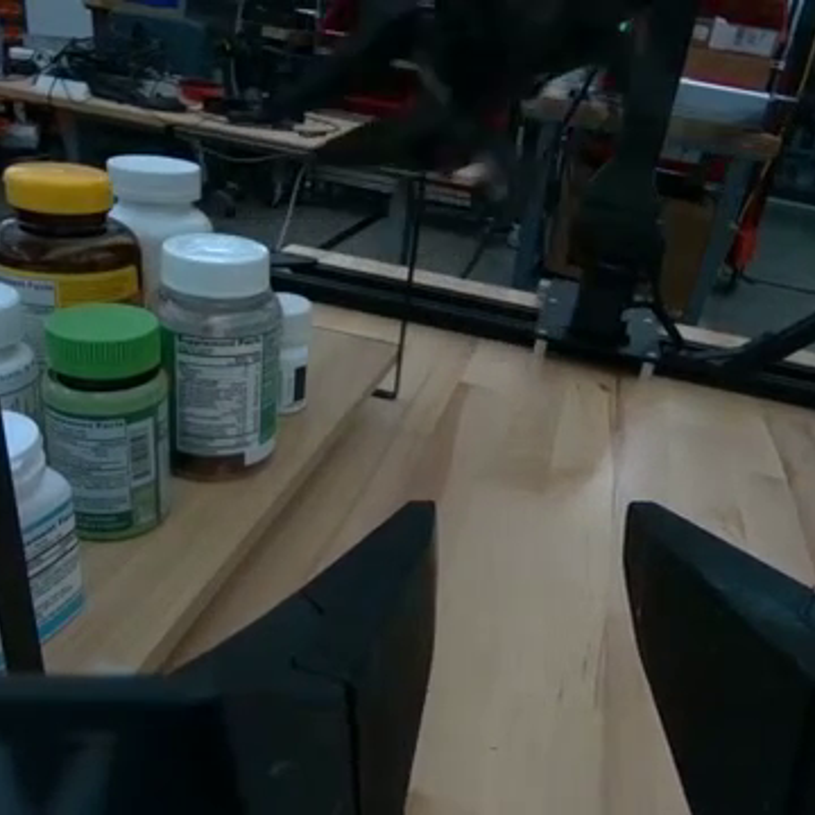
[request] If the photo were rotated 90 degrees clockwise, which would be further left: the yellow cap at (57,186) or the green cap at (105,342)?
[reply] the green cap
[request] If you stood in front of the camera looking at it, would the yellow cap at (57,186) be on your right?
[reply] yes
